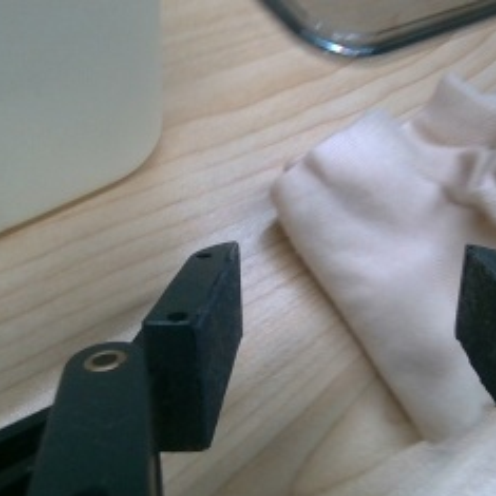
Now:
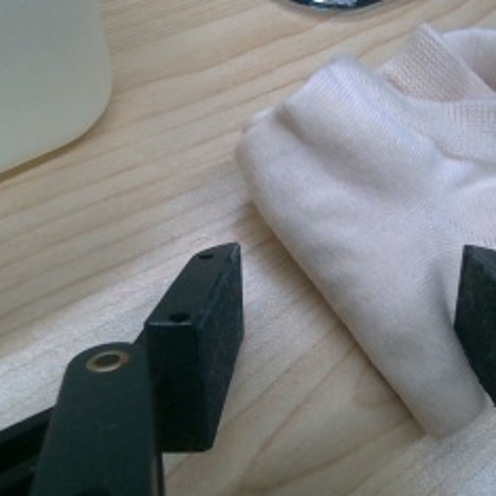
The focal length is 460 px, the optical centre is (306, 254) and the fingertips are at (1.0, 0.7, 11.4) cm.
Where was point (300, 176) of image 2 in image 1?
[322, 213]
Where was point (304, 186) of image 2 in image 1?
[326, 222]
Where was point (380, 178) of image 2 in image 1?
[392, 214]
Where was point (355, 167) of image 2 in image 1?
[370, 205]
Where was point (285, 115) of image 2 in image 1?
[311, 160]
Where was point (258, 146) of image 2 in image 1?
[288, 188]
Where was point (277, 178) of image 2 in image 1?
[304, 214]
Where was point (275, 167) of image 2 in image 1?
[302, 206]
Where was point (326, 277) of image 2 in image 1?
[344, 300]
